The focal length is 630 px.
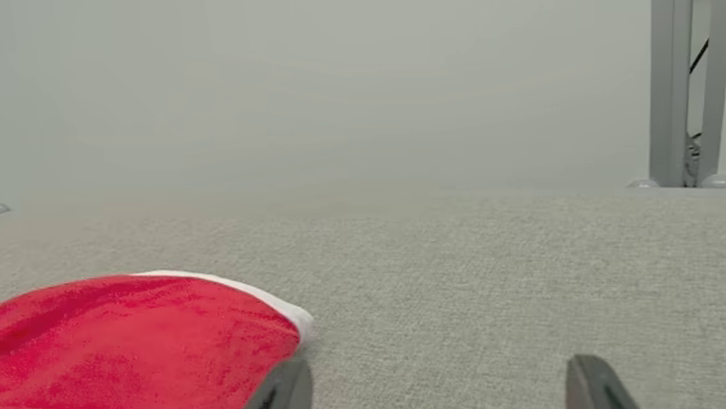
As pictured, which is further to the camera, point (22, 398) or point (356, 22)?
point (356, 22)

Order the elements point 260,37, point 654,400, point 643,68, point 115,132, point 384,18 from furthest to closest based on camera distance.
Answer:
point 115,132, point 260,37, point 384,18, point 643,68, point 654,400

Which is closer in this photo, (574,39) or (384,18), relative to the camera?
(574,39)

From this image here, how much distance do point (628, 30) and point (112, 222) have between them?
0.47m

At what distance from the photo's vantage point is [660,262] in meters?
0.27

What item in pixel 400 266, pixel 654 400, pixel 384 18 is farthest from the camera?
pixel 384 18

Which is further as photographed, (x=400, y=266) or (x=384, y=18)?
(x=384, y=18)

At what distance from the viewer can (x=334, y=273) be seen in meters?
0.32

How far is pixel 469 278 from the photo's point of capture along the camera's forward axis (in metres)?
0.29

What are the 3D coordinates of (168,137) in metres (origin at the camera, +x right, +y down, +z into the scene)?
(-0.246, -0.080, 0.859)

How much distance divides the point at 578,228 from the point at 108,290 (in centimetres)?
22.1

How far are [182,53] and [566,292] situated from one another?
0.64 metres

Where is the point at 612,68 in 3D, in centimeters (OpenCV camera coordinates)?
(23.5, -12.7, 60.3)

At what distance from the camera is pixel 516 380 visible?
21.7 cm

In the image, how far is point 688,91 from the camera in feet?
1.96

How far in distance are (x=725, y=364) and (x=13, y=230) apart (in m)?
0.53

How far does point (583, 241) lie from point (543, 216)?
4.6cm

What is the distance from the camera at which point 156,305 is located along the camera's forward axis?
9.50 inches

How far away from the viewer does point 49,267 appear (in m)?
0.43

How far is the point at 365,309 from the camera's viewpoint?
0.28 m

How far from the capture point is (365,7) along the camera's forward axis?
2.217ft

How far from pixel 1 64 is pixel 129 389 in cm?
83.9

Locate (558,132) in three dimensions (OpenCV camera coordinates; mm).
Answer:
(199, -73, 648)
